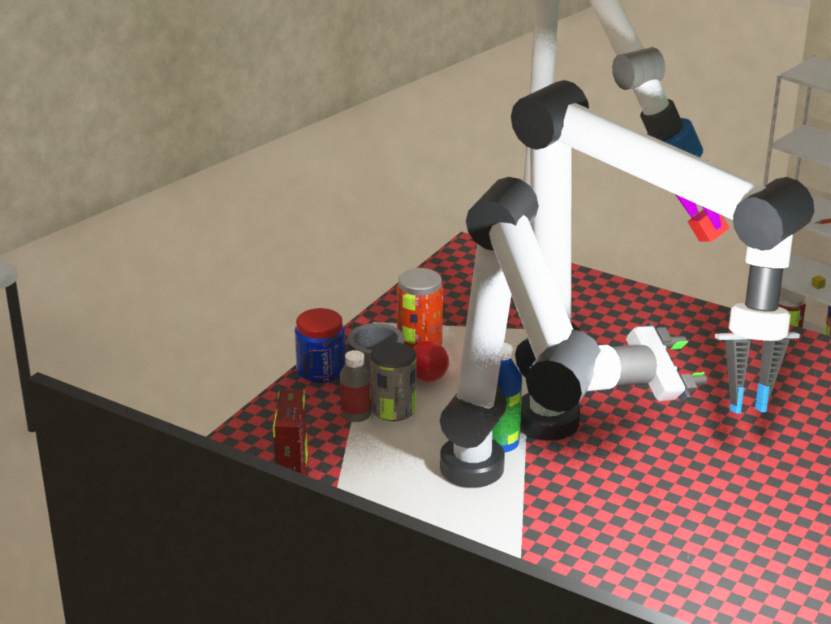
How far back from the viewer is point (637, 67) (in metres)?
2.240

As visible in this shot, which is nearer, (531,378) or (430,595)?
(430,595)

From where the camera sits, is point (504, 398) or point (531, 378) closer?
point (531, 378)

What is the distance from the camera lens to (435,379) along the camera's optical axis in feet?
8.326

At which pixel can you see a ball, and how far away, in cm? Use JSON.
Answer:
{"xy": [431, 361], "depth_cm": 251.9}

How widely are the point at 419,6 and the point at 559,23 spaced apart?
89.2cm

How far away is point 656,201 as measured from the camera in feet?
16.228

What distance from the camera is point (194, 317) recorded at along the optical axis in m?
4.319

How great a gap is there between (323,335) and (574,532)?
55.8 cm

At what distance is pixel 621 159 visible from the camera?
2144mm

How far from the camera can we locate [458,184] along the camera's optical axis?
504.8 centimetres

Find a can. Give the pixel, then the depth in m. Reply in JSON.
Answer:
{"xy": [393, 381], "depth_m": 2.420}

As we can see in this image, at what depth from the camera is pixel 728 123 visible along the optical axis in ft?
17.958

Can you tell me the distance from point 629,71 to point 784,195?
32.2cm

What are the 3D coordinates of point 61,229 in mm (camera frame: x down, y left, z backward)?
(-259, 1113, -4774)

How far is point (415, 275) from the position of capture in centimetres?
260.1

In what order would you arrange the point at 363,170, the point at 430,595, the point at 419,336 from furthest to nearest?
the point at 363,170
the point at 419,336
the point at 430,595

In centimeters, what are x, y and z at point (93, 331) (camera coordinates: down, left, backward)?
(5.6, 90.0, -425.1)

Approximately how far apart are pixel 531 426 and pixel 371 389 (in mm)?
266
